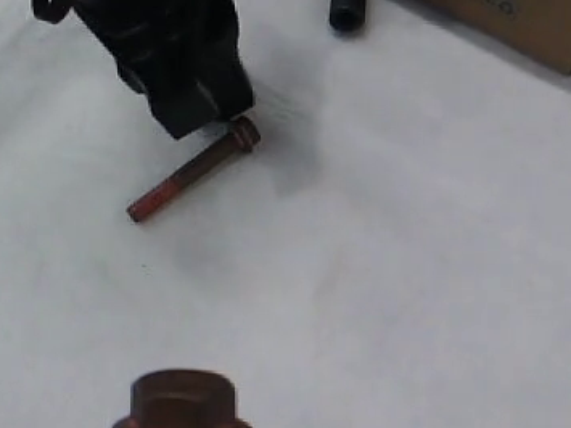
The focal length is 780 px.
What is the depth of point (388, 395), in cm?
33.7
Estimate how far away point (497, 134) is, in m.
0.377
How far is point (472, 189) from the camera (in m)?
0.368
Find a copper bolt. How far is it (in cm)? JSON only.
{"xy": [242, 137], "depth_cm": 38.4}
